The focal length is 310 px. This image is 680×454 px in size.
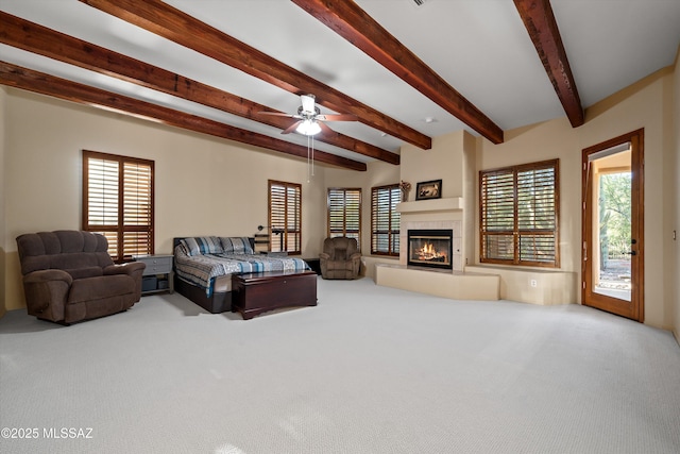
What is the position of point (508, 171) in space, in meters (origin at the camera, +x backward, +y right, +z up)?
(-5.62, 3.04, 1.00)

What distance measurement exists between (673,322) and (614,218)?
1.50 m

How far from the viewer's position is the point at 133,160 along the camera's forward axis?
205 inches

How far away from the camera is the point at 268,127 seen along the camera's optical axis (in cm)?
552

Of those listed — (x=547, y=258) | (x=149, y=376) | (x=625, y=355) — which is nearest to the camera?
(x=149, y=376)

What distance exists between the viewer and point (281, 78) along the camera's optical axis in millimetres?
3469

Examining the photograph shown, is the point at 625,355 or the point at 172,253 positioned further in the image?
the point at 172,253

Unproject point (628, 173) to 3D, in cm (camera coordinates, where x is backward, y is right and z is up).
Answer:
(-419, 388, 71)

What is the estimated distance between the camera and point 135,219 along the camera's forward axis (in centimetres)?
522

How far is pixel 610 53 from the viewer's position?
3283 millimetres

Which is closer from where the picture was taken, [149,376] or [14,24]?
[149,376]

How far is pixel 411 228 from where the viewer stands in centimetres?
663

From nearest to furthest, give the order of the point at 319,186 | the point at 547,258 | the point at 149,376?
the point at 149,376 → the point at 547,258 → the point at 319,186

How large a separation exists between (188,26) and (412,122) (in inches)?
145

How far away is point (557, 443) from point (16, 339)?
460 centimetres

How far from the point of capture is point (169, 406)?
1.95 m

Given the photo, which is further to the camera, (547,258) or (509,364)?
(547,258)

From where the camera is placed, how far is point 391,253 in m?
7.43

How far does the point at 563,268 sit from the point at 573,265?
0.14 meters

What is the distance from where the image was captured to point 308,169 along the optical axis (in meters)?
7.71

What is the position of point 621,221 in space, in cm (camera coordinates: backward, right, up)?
(-426, 385, 7)

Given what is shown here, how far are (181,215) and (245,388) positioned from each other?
4.47 meters

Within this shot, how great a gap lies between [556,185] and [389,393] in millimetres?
4680
